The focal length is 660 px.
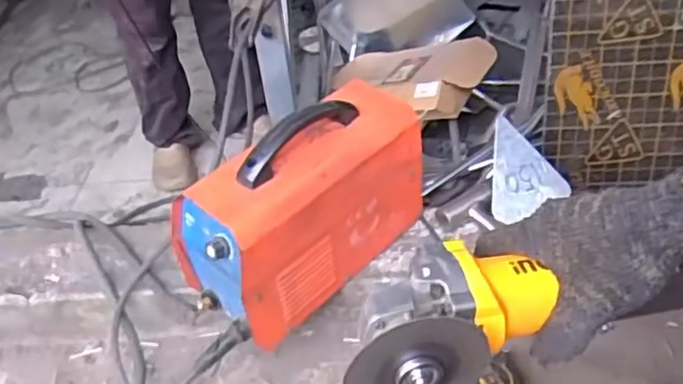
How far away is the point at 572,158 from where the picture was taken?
107.7 centimetres

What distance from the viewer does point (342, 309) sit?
3.208ft

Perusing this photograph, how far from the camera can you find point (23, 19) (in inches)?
102.82

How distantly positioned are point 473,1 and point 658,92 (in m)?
0.773

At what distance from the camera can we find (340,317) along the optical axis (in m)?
0.981

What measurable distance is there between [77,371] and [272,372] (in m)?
0.295

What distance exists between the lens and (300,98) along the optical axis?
2001mm

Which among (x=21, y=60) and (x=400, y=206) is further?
(x=21, y=60)

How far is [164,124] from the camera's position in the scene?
66.21 inches

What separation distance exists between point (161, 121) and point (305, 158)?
961 millimetres

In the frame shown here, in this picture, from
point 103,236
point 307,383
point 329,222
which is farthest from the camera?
point 103,236

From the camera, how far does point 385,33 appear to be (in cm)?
174.1

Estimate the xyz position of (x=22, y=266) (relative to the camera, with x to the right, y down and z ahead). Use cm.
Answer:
(-49.1, 11.6, 101.7)

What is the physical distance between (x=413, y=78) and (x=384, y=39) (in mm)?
353

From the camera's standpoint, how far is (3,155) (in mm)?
1917

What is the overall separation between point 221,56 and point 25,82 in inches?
36.71

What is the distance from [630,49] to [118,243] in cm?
83.1

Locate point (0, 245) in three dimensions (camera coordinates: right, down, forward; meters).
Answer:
(-0.532, 0.084, 1.031)

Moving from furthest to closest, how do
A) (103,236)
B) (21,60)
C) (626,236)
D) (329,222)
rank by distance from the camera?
(21,60), (103,236), (329,222), (626,236)

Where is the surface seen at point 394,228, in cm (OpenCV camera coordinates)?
(7.8, 5.4, 96.6)

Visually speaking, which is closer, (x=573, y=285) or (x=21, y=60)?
(x=573, y=285)

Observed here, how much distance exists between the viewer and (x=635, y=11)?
0.963 m

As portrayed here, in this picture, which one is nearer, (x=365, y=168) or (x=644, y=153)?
(x=365, y=168)
